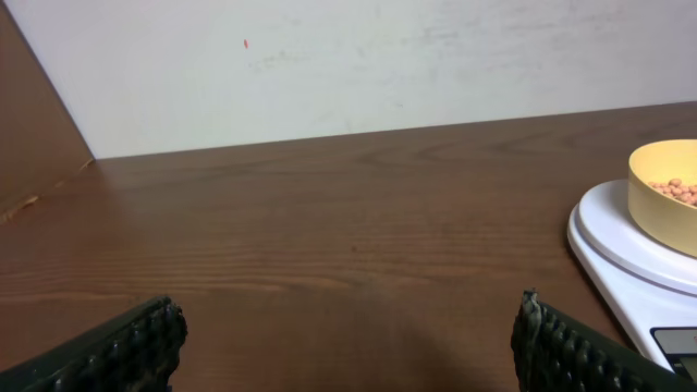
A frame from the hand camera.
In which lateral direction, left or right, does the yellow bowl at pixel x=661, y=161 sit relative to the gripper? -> right
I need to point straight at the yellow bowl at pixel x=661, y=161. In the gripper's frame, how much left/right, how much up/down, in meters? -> 0.269 meters right and 0.034 meters down
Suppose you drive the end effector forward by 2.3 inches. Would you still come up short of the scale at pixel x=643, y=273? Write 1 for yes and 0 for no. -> 1
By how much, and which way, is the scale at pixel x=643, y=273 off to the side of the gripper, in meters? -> 0.211 meters right
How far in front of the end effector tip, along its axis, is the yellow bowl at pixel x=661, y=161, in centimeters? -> approximately 21.6 centimeters
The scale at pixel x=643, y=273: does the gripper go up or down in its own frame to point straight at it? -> down
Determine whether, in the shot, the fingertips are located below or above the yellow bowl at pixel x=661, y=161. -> below
